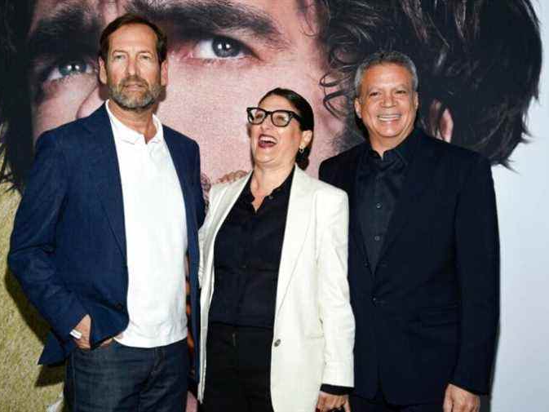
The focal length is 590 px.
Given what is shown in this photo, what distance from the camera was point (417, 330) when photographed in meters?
2.27

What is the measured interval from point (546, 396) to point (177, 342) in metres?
2.18

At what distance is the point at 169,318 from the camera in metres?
2.32

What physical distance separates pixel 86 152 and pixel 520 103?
2.34 metres

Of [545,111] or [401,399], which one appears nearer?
[401,399]

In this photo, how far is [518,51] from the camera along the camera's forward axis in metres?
3.27

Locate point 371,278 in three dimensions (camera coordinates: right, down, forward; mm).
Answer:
(379, 283, 2308)

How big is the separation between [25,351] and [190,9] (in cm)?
216

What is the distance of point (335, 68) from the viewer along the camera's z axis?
327cm

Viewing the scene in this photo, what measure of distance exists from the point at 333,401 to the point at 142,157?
1.22 meters

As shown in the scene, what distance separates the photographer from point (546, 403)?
3.32 metres

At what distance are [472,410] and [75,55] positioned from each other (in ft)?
8.90

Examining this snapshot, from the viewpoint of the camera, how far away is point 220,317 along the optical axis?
2.24m

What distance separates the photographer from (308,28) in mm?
3265

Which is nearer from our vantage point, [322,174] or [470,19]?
[322,174]

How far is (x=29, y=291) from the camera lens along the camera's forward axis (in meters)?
2.15

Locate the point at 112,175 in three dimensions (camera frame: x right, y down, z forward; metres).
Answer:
(-0.63, -0.12, 2.27)

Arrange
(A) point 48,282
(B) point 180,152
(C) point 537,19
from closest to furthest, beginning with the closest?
(A) point 48,282
(B) point 180,152
(C) point 537,19

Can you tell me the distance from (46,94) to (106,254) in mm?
1542

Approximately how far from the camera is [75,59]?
10.9 feet

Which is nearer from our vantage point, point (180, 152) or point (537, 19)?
point (180, 152)

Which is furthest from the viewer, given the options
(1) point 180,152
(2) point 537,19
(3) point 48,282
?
(2) point 537,19

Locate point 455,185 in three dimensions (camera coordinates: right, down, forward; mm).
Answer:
(696, -78, 2279)
